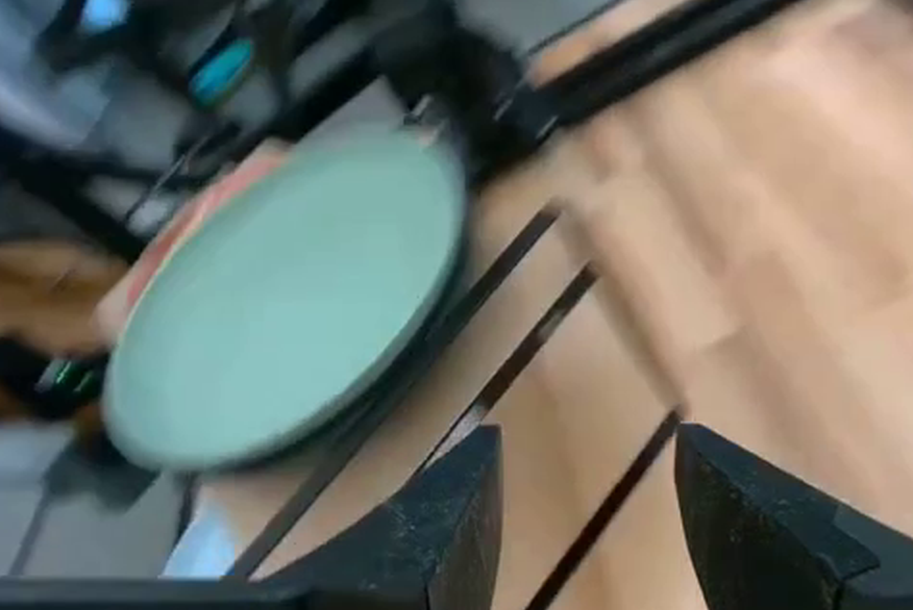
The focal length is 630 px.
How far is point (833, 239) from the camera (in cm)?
41.1
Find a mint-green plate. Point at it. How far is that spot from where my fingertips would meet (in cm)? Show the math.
Where the fingertips would meet: at (598, 447), depth ≈ 10.9 cm
Mint-green plate: at (287, 301), depth ≈ 31.5 cm
Ahead = object depth - fingertip depth = 31.5 - 10.9 = 20.6 cm
Right of the fingertips ≈ -13.7 cm
Down from the fingertips ≈ -3.8 cm
Straight-line distance = √(ahead² + right² + down²) = √(20.6² + (-13.7)² + (-3.8)²) = 25.0 cm
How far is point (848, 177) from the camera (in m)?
0.43
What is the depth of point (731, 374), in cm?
38.6
